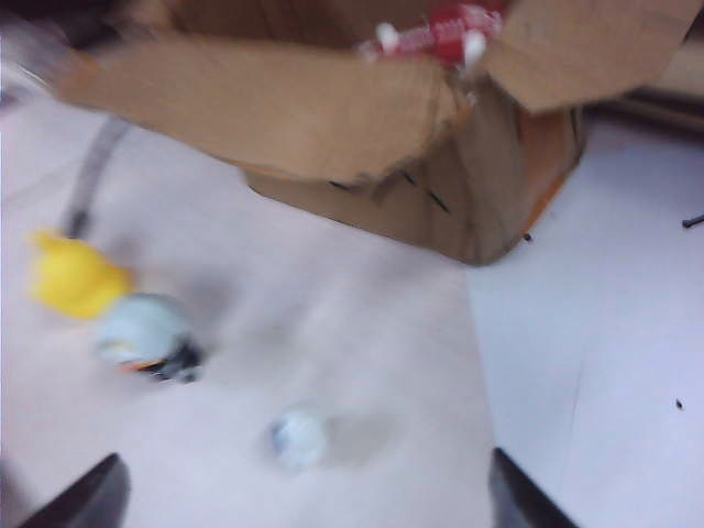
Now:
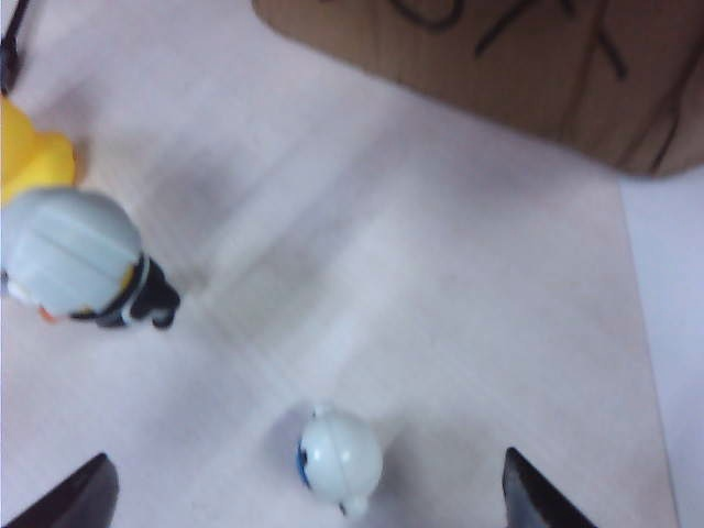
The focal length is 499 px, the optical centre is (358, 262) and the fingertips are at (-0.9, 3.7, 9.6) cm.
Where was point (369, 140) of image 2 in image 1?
[318, 255]
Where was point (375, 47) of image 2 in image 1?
[321, 203]
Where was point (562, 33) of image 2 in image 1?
[414, 194]
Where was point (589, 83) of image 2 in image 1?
[434, 217]
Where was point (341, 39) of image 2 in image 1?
[300, 198]
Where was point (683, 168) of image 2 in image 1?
[497, 258]
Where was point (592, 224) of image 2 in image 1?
[449, 294]
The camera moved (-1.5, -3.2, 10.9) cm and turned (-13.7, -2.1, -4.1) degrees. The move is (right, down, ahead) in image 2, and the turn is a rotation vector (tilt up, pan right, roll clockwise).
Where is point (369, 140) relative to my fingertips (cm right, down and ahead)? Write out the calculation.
Match in image 1: (318, 255)
Lens distortion: small
With the camera's turn undone = (318, 255) rotated by (13.7, 2.1, 4.1) degrees = (340, 131)
Shift in x = 340 - 369 = -29 px
Pixels from centre = 340 - 358 = -18 px
Depth = (focal length · move right - pixels from centre · move ahead) / shift = (499 · (-1.5) - (-18) · 10.9) / (-29) = (-748.5 - (-196.2)) / (-29) = -552.3 / (-29) = 19.0 cm
Right of the camera = (x - centre x) · depth / focal length = (369 - 358) · 19.0 / 499 = 0.4 cm
Down from the camera = (y - centre y) · depth / focal length = (140 - 262) · 19.0 / 499 = -4.6 cm
From the fingertips = (right, down, depth) - fingertips = (0.4, -4.6, 19.0) - (-0.9, 3.7, 9.6) = (1.3, -8.3, 9.4) cm
Would closing now pinch that exact spot? no
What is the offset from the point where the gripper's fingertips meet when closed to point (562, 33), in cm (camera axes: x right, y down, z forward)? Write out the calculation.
Match in image 1: (414, 194)
Lens distortion: small
With the camera's turn undone = (414, 194) rotated by (13.7, 2.1, 4.1) degrees = (446, 71)
Shift in x = 446 - 562 = -116 px
Pixels from centre = 446 - 358 = 88 px
Depth = (focal length · move right - pixels from centre · move ahead) / shift = (499 · (-1.5) - 88 · 10.9) / (-116) = (-748.5 - 959.2) / (-116) = -1707.7 / (-116) = 14.7 cm
Right of the camera = (x - centre x) · depth / focal length = (562 - 358) · 14.7 / 499 = 6.0 cm
Down from the camera = (y - centre y) · depth / focal length = (33 - 262) · 14.7 / 499 = -6.7 cm
From the fingertips = (right, down, depth) - fingertips = (6.0, -6.7, 14.7) - (-0.9, 3.7, 9.6) = (6.9, -10.4, 5.1) cm
Would closing now pinch that exact spot? no
